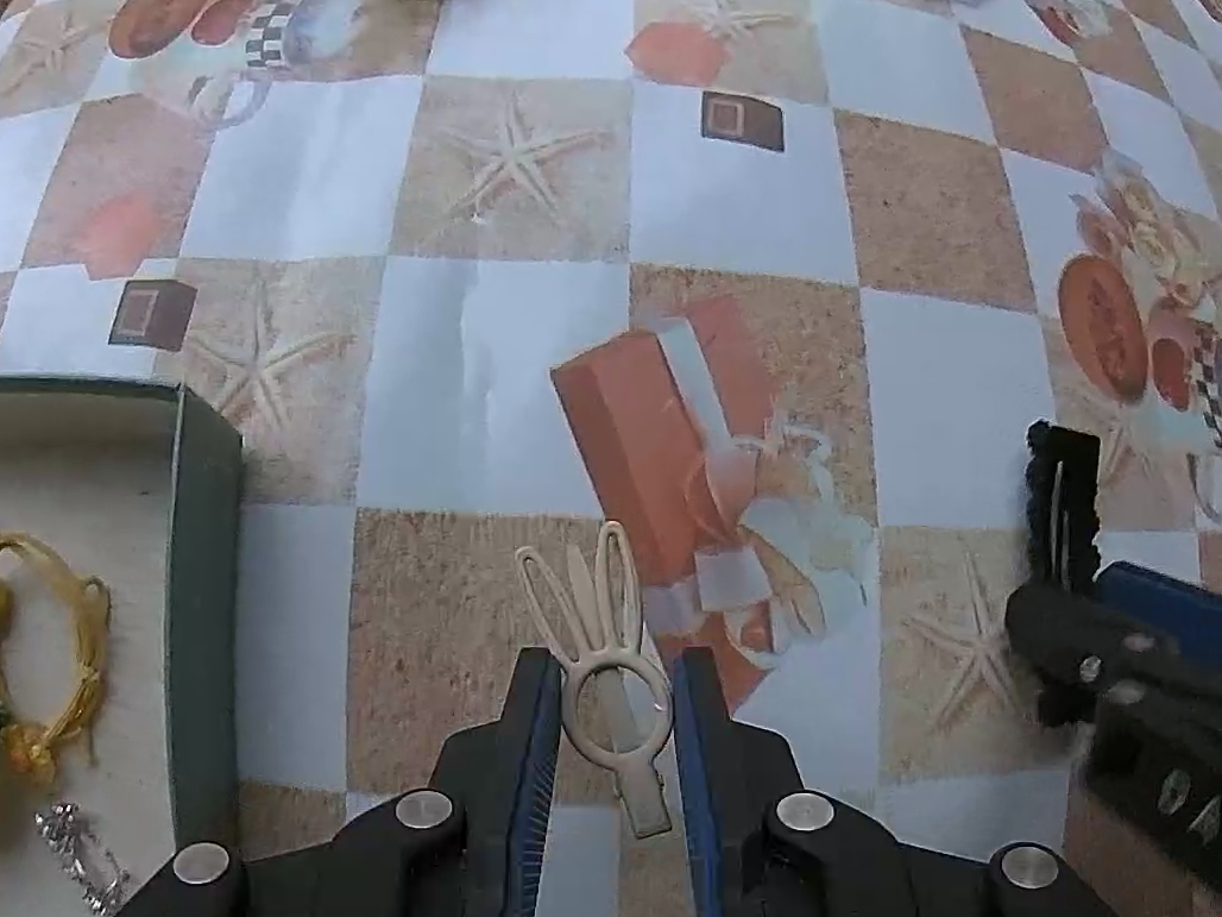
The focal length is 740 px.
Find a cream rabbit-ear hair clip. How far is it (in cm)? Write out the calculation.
Position in the image: (605, 682)
Opposite edges: (570, 546), (652, 837)
Size in pixels = sqrt((652 - 570)^2 + (837 - 546)^2) = 302 px
Actual size ≈ 6.9 cm
Depth = focal length * actual size / size in pixels = 740 * 6.9 / 302 = 16.9 cm
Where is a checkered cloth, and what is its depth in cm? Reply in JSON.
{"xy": [730, 242], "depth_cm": 19.0}
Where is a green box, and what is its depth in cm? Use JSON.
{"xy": [209, 503], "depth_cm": 14.2}
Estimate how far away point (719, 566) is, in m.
0.17
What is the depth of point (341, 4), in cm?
19.7
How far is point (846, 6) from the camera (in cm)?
21.9
